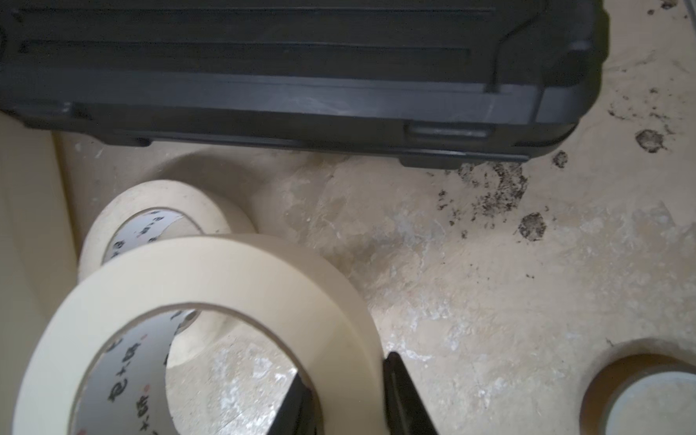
Operator: the depth at the spot at <487, 314>? Reply in plain English.
Robot: Roughly 183 millimeters.
Operator: So is the black ribbed hard case at <279, 65> further from the camera than 100 millimeters, would you say? Return a boolean.
Robot: true
Operator: What distance is the flat roll at <154, 212> from the camera at? Reply in plain English.
Robot: About 184 millimeters.
Operator: Distance from camera to the held roll at <203, 342>: does it exceed 300 millimeters? Return a boolean.
Robot: false
Operator: Distance, the flat roll at <154, 212> to the worn beige tabletop at <484, 310>? Reply in plain English.
Robot: It comes to 238 millimeters.
Operator: Need to know the nearer one: the spot at <369, 382> or the spot at <429, 282>. Reply in plain English.
Robot: Closer: the spot at <369, 382>
Operator: The worn beige tabletop at <484, 310> further away than the spot at <368, 365>? Return a boolean.
Robot: true
